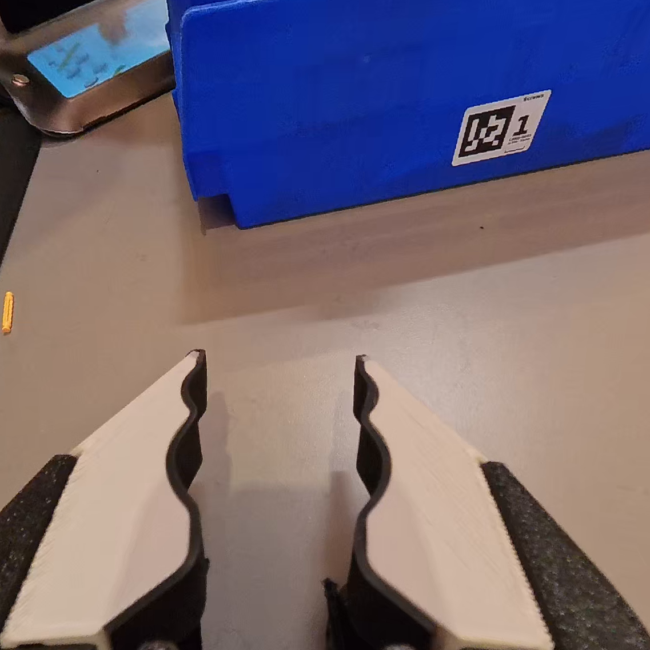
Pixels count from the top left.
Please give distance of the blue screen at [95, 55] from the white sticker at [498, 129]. Approximately 28.3 cm
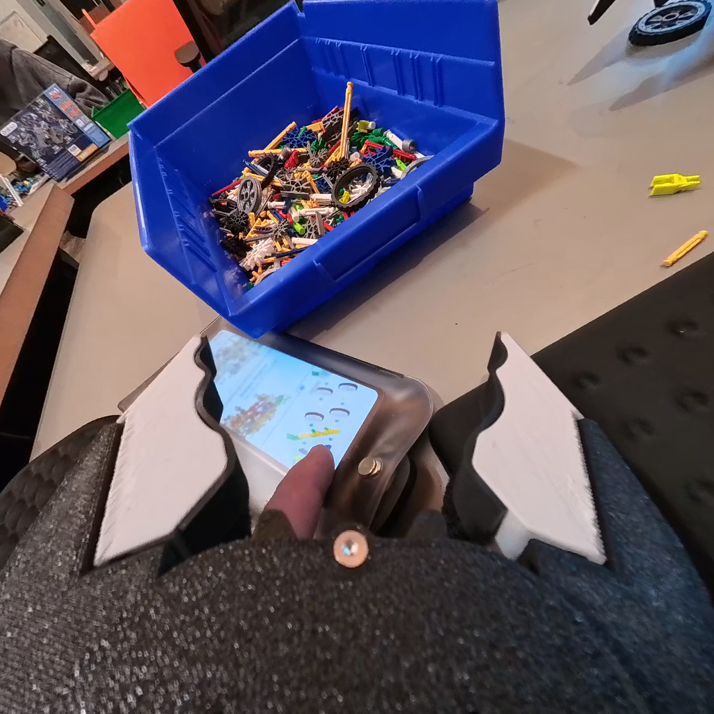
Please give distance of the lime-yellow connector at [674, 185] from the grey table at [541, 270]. Approximately 8.2 cm
